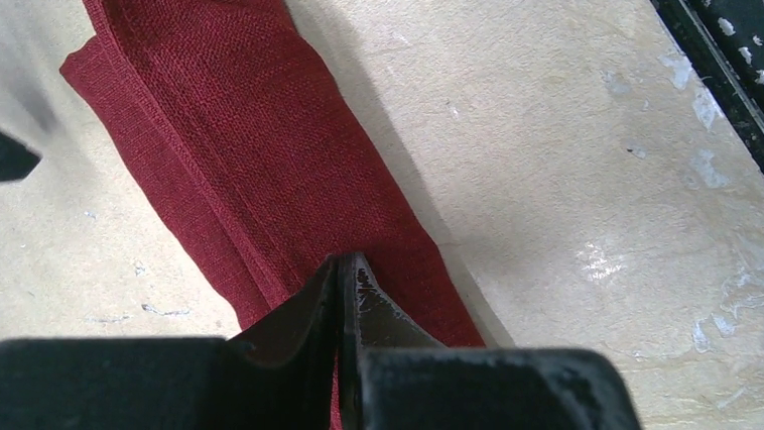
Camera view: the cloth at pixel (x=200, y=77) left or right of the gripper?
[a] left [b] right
a
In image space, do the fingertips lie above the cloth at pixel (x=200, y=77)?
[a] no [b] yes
a
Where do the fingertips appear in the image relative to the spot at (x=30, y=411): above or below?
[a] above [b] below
a
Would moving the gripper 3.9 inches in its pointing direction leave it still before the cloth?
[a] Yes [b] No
b
